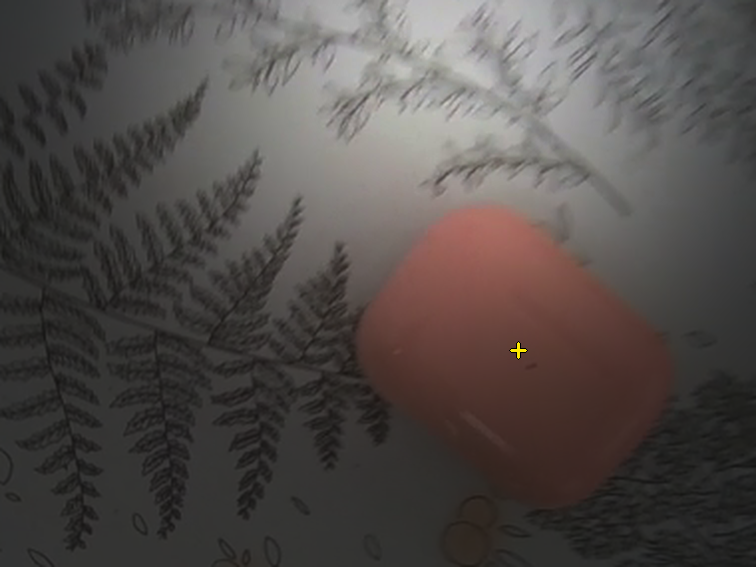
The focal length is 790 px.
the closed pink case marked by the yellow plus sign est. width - 5.8 centimetres.
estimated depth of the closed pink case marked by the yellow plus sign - 14.9 centimetres.
